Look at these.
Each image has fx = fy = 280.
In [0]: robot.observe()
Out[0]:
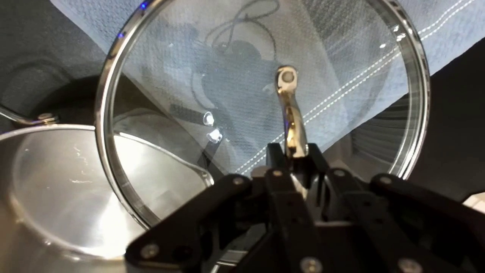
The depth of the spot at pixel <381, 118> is 0.384 m.
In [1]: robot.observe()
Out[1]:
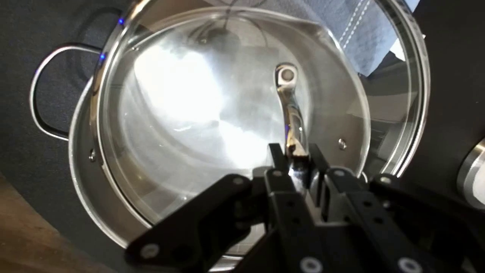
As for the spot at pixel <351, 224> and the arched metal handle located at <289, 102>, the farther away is the arched metal handle located at <289, 102>.
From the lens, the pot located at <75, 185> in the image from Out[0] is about 0.348 m away.
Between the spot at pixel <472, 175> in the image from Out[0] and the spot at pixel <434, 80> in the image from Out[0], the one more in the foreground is the spot at pixel <434, 80> in the image from Out[0].
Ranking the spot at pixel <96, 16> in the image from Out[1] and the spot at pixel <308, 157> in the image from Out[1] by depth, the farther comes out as the spot at pixel <96, 16> in the image from Out[1].
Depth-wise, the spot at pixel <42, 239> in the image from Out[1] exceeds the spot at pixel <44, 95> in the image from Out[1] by 1.002 m.
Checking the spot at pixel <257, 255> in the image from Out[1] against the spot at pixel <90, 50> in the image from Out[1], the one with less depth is the spot at pixel <257, 255> in the image from Out[1].
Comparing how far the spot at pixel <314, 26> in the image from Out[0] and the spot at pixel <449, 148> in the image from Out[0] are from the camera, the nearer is the spot at pixel <314, 26> in the image from Out[0].
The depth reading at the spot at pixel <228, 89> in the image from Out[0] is 0.329 m.
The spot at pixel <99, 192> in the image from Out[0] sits 0.358 m from the camera.
